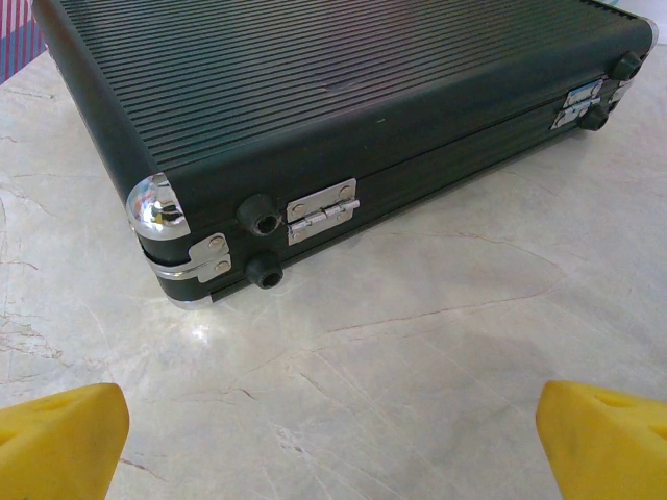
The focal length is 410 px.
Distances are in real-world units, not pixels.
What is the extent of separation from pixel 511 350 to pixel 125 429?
0.471 feet

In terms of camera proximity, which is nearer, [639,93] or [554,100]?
[554,100]

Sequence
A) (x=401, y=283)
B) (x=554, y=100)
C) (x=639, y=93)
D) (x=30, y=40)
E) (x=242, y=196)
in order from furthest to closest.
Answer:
(x=30, y=40) > (x=639, y=93) > (x=554, y=100) > (x=401, y=283) > (x=242, y=196)

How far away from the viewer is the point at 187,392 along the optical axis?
15.2 centimetres

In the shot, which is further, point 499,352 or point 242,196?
point 499,352

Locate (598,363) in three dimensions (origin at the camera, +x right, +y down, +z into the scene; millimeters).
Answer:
(111, 46, 166)

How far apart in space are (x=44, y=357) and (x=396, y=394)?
0.451ft

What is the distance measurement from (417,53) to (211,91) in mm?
98

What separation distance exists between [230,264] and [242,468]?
72mm

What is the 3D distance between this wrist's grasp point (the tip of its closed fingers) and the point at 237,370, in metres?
0.076

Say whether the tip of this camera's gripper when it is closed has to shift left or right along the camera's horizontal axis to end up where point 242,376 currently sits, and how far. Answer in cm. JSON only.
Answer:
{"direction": "left", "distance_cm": 3.4}

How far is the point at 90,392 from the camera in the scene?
84mm

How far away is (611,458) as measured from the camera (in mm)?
71

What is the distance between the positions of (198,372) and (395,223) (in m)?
0.119

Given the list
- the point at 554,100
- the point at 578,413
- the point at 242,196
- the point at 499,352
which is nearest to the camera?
the point at 578,413

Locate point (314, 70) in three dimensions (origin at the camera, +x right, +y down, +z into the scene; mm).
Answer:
(-6, -79, 177)

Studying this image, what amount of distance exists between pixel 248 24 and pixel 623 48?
0.650 feet

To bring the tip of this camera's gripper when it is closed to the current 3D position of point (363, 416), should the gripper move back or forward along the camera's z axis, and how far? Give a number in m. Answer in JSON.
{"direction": "forward", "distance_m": 0.056}

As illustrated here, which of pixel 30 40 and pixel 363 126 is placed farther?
pixel 30 40

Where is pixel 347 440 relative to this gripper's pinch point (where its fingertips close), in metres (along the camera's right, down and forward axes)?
(0.006, 0.031, 0.051)

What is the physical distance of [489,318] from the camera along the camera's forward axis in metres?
0.178

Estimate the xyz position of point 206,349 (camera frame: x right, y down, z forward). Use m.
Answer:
(-0.048, 0.039, 0.163)

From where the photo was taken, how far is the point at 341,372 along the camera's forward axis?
0.524 feet

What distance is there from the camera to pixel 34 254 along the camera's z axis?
19.1 cm

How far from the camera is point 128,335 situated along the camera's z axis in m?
0.166

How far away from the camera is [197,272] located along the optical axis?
149 mm

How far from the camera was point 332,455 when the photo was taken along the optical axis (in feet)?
0.460
